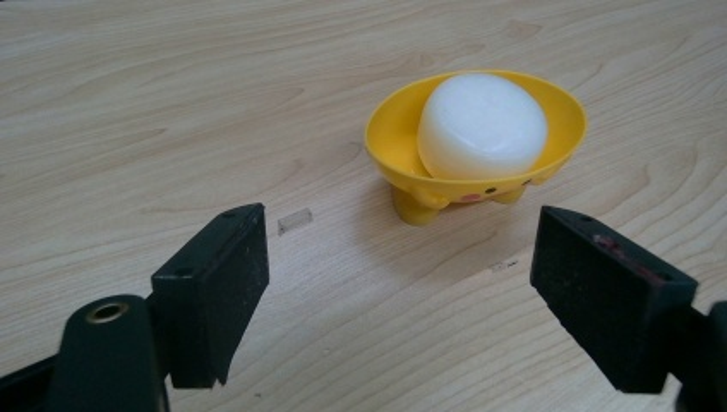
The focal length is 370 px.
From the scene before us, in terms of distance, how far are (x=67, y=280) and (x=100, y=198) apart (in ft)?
0.165

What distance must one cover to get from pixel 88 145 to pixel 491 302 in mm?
265

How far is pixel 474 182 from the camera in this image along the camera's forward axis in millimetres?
176

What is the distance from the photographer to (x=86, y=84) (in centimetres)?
26.0

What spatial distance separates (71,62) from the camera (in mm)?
269

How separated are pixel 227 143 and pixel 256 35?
11.2cm

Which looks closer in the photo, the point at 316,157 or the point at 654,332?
the point at 654,332

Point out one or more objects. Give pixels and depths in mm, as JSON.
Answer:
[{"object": "white puck", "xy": [480, 126], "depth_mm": 184}]

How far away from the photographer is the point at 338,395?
178 millimetres

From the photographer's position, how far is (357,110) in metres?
0.270

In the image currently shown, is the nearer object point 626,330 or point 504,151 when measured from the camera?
point 626,330

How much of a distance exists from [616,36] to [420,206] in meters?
0.286

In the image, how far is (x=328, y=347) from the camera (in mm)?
188

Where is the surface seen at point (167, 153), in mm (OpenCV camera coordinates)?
(-126, -34, 238)

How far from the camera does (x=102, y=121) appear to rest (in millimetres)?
246

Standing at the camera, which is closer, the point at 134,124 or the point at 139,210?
the point at 139,210

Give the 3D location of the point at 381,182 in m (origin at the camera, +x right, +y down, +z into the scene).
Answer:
(0.011, -0.015, 0.241)

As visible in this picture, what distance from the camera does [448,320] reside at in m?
0.200
